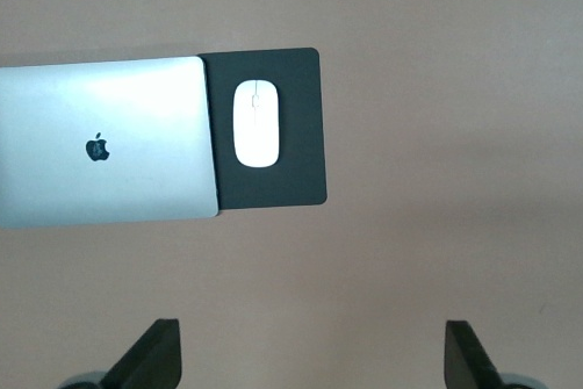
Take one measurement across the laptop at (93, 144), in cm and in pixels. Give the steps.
True size ~ 21.3 cm
Endpoints: (88, 62), (98, 223)
Size in the image = sqrt((98 - 88)**2 + (223 - 62)**2) = 161 px
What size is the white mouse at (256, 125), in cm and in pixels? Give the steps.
True size ~ 11.3 cm
Endpoints: (256, 80), (256, 167)
Size in the image = 167 - 80 = 87 px
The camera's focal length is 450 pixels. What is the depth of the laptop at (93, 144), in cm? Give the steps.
Depth = focal length * true size / size in the image = 450 * 21.3 / 161 = 59.5 cm
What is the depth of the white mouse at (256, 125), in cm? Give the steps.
Depth = focal length * true size / size in the image = 450 * 11.3 / 87 = 58.4 cm
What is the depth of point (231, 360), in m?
0.651
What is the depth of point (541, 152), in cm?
61.0
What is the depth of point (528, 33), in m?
0.585
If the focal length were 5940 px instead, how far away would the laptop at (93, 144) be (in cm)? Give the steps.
Depth = focal length * true size / size in the image = 5940 * 21.3 / 161 = 785.9 cm
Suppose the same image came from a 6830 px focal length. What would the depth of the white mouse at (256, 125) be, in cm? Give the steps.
Depth = focal length * true size / size in the image = 6830 * 11.3 / 87 = 887.1 cm
